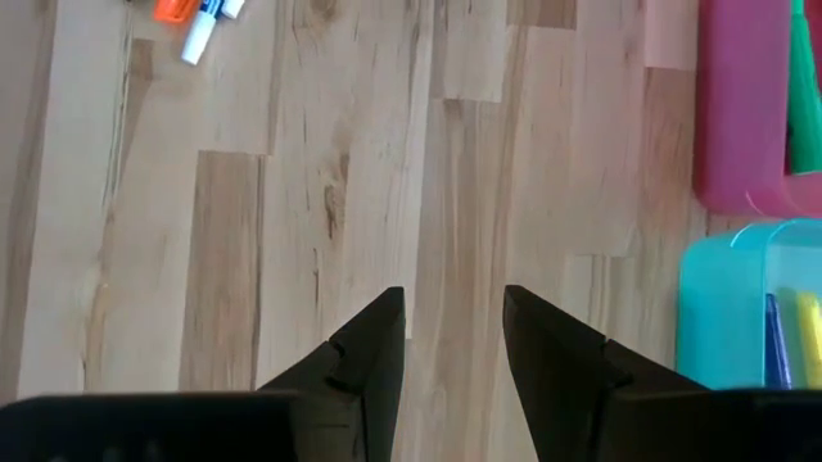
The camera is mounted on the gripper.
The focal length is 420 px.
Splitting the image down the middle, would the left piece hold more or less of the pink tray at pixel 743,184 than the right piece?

less

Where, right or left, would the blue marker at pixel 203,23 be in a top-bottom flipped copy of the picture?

left

